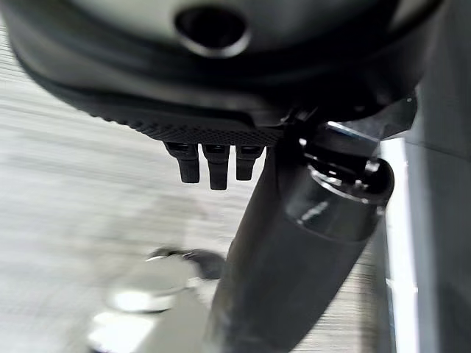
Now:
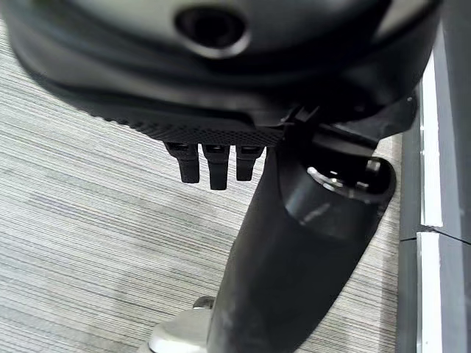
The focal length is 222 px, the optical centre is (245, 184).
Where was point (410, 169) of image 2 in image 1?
hidden
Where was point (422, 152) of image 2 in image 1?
hidden
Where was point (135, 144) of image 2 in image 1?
hidden
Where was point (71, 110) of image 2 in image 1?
hidden
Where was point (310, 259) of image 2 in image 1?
on the gripper
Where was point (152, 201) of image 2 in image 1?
[132, 146]
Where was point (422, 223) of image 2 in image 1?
hidden
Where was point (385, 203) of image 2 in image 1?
on the gripper
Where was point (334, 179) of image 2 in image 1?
on the gripper
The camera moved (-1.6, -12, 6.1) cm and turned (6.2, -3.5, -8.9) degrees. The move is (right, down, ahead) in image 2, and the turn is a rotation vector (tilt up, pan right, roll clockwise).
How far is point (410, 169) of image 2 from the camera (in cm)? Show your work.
Same point in image 1: hidden, so can't triangulate
Estimated depth ≈ 72.6 cm
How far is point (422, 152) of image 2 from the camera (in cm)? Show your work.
Same point in image 1: hidden, so can't triangulate
Estimated depth ≈ 70.4 cm
